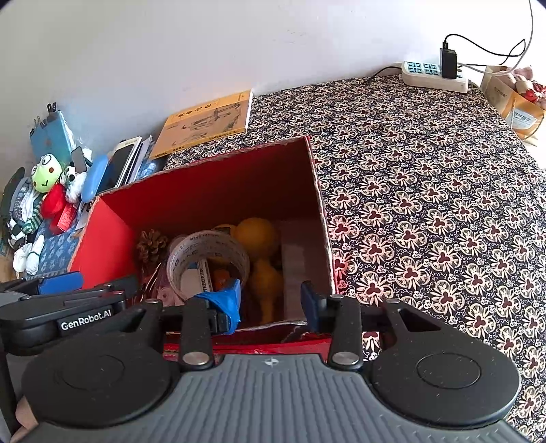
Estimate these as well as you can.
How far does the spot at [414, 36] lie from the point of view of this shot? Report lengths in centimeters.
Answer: 42.2
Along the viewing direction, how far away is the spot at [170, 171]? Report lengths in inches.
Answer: 10.7
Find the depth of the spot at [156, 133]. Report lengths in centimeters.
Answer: 67.8
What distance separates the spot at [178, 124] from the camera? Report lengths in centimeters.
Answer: 59.1
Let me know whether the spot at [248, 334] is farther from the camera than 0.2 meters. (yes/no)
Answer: no
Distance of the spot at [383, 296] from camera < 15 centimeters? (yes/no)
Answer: no
